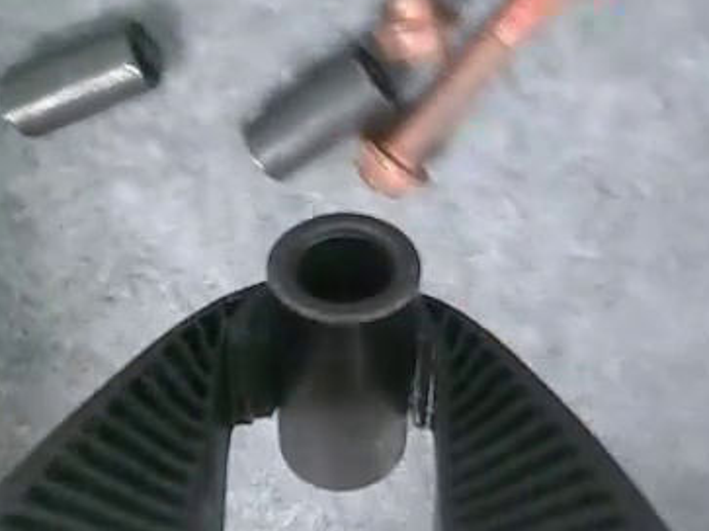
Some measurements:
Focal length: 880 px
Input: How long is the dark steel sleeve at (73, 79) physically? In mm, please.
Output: about 39 millimetres
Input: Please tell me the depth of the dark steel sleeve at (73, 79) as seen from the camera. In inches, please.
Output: about 8.0 inches
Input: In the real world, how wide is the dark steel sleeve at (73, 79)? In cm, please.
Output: about 1.8 centimetres
